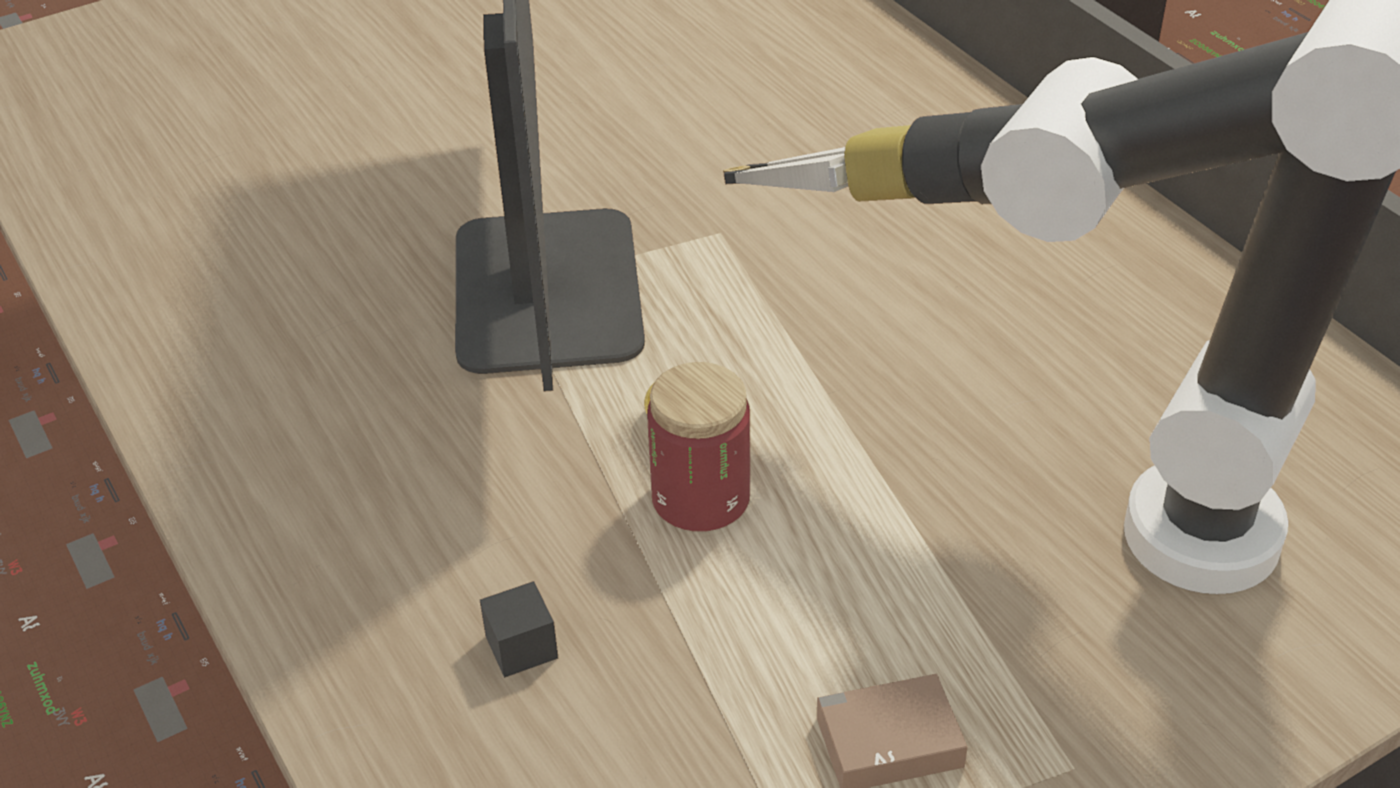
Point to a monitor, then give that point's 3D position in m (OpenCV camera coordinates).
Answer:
(573, 245), at (-0.121, -0.142, 1.629)

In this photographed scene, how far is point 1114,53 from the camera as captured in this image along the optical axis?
65.75 inches

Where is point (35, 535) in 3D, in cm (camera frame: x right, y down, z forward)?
(-86.6, 18.4, 222.7)

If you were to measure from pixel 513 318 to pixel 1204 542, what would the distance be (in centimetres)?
63.4

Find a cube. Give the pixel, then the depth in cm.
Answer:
(519,629), 124.9 cm

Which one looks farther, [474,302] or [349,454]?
[474,302]

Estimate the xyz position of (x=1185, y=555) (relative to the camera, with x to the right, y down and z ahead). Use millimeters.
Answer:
(369, 123, 1299)

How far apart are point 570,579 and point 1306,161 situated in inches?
24.65

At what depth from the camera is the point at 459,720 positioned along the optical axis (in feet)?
4.080

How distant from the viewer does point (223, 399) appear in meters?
1.498

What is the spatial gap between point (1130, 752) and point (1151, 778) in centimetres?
2.4

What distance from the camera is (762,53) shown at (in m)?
1.891

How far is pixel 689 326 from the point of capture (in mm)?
1555

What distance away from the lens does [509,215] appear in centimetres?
149.8

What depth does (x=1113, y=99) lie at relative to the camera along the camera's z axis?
3.773 feet

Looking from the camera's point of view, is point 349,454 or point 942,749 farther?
point 349,454

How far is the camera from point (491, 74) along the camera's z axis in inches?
55.09

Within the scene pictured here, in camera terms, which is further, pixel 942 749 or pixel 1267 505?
pixel 1267 505

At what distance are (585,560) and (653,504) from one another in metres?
0.074
